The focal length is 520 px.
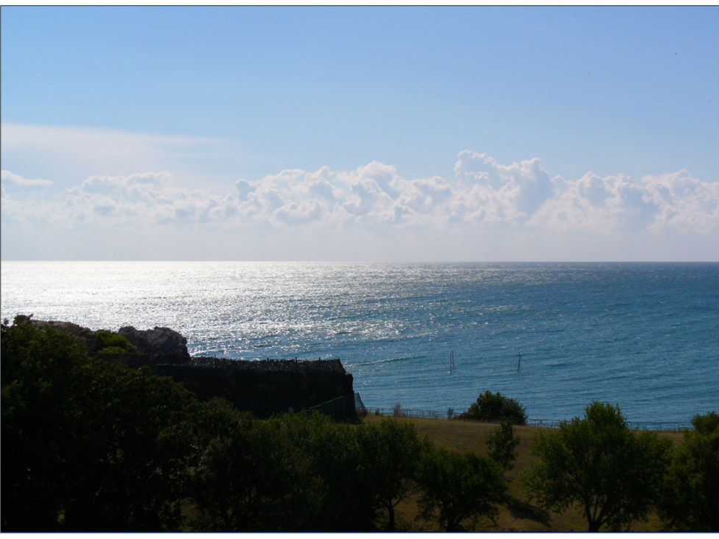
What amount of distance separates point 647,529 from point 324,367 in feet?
84.1

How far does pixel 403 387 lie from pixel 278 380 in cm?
3070

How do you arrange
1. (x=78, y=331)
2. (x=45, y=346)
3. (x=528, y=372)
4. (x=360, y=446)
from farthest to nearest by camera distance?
(x=528, y=372) > (x=78, y=331) > (x=360, y=446) > (x=45, y=346)

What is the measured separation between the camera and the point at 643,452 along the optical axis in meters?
21.0

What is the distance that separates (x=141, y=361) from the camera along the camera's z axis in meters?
40.2

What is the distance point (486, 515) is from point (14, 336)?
63.4 ft

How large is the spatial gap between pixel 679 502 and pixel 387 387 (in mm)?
49742

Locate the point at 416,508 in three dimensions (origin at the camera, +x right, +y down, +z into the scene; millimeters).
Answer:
(2557, 10751, 23397)

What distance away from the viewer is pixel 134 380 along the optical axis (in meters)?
19.6

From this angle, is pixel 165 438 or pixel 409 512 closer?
pixel 165 438

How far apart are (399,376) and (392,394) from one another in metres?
8.90

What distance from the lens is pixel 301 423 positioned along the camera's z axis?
74.0 ft

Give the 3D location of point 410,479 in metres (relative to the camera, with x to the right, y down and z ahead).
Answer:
(2.17, 8.91, 22.10)

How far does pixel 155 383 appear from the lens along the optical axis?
2054 centimetres

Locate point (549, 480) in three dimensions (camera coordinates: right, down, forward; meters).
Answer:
(8.04, 8.92, 21.95)

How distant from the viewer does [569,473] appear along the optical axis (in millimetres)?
21589

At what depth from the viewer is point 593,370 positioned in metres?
73.8

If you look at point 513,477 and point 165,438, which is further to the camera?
point 513,477

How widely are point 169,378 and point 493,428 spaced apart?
70.2 feet

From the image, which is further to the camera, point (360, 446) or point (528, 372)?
point (528, 372)

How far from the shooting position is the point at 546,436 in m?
23.3

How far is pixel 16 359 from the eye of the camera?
57.7ft

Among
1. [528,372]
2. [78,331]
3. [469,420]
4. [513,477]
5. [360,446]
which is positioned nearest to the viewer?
[360,446]
